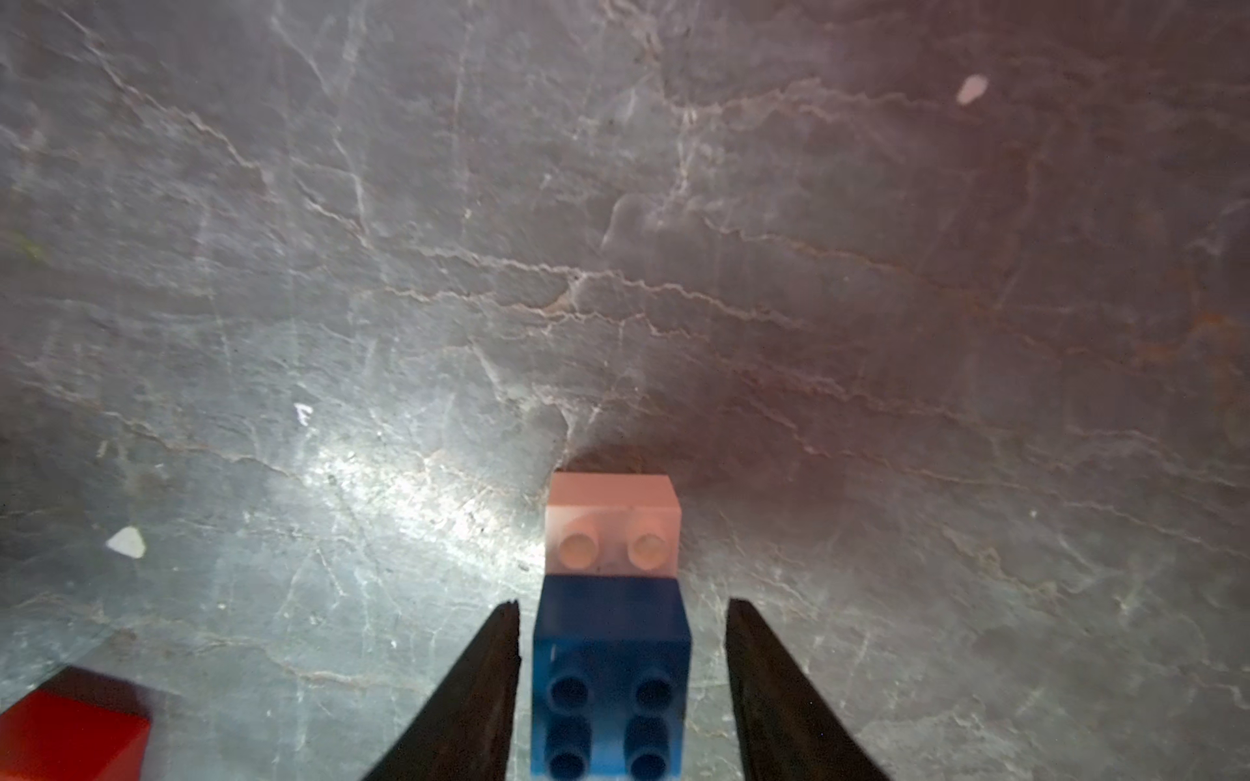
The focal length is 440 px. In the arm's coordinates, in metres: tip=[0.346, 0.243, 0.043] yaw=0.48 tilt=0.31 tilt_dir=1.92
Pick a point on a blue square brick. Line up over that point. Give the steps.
Blue square brick: at (609, 627)
Where the gripper would land: (619, 633)
Error right in the picture ≈ -0.003 m
Error up in the picture ≈ 0.004 m
Picture right, in the arm's axes = (cos(yaw), sin(yaw)) = (cos(0.48), sin(0.48)) = (0.887, 0.462)
Picture up, in the arm's axes = (-sin(yaw), cos(yaw)) = (-0.462, 0.887)
Move = error right × picture right + error up × picture up = -0.003 × (0.887, 0.462) + 0.004 × (-0.462, 0.887) = (-0.005, 0.002) m
Goal = tip + move = (0.346, 0.243) + (-0.005, 0.002) = (0.341, 0.245) m
Length of the move = √((-0.005)² + 0.002²) = 0.005 m
Lined up already (within 0.02 m)? 0.005 < 0.02, so yes
